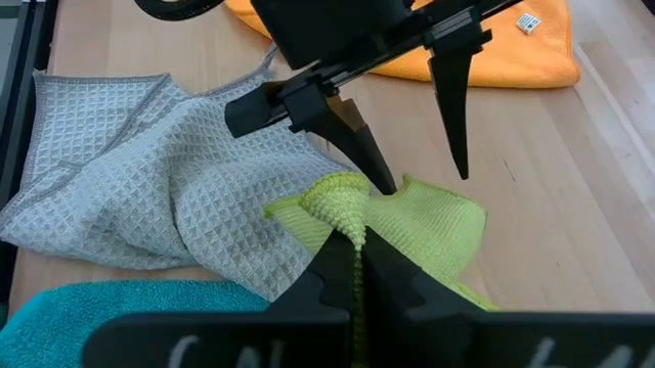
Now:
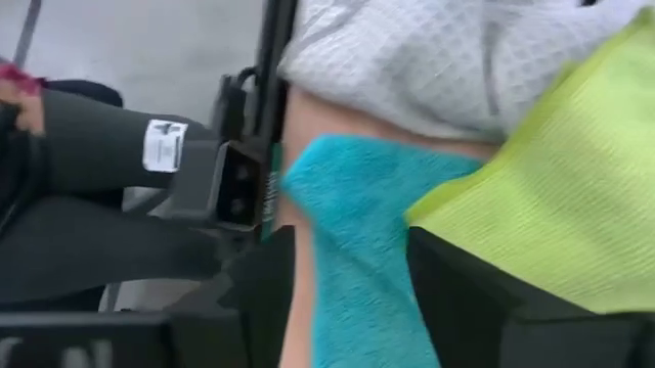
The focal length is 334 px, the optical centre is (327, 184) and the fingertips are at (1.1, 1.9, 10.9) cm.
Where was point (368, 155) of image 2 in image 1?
[92, 300]
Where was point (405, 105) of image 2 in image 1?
[123, 249]
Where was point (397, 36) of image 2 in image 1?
[99, 201]
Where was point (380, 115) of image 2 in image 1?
[100, 262]
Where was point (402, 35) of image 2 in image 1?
[103, 200]
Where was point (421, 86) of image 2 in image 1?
[128, 235]
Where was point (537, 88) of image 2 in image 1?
[206, 227]
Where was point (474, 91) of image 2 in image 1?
[164, 236]
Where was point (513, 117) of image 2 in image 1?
[195, 249]
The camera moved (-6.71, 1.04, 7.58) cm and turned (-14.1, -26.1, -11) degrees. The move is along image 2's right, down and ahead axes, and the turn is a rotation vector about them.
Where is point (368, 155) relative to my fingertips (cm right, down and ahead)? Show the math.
Match in image 1: (92, 300)
Lens distortion: small
Without the rotation = (92, 300) rotated by (14.1, 26.1, 11) degrees = (271, 177)
Parallax in x = 271 − 368 = -97 px
Pixels from centre = 271 − 327 = -56 px
Depth = (focal length × move right − pixels from centre × move ahead) ÷ parallax = (334 × (-6.71) − (-56) × 7.58) ÷ (-97) = (-2241.14 − (-424.48)) ÷ (-97) = -1816.66 ÷ (-97) = 18.7 cm
Right of the camera = (x − centre x) × depth ÷ focal length = (368 − 327) × 18.7 ÷ 334 = 2.3 cm
Down from the camera = (y − centre y) × depth ÷ focal length = (155 − 184) × 18.7 ÷ 334 = -1.6 cm
Offset = (right, down, depth) − fingertips = (2.3, -1.6, 18.7) − (1.1, 1.9, 10.9) = (1.2, -3.5, 7.8) cm
Would the fingertips close on that exact spot? no
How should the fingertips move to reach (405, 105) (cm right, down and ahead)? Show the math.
Match in image 1: (123, 249)
Lens distortion: small
Without the rotation = (123, 249) rotated by (14.1, 26.1, 11) degrees = (297, 141)
Parallax in x = 297 − 405 = -108 px
Pixels from centre = 297 − 327 = -30 px
Depth = (focal length × move right − pixels from centre × move ahead) ÷ parallax = (334 × (-6.71) − (-30) × 7.58) ÷ (-108) = (-2241.14 − (-227.4)) ÷ (-108) = -2013.74 ÷ (-108) = 18.6 cm
Right of the camera = (x − centre x) × depth ÷ focal length = (405 − 327) × 18.6 ÷ 334 = 4.3 cm
Down from the camera = (y − centre y) × depth ÷ focal length = (105 − 184) × 18.6 ÷ 334 = -4.4 cm
Offset = (right, down, depth) − fingertips = (4.3, -4.4, 18.6) − (1.1, 1.9, 10.9) = (3.2, -6.3, 7.7) cm
Would the fingertips close on that exact spot? no
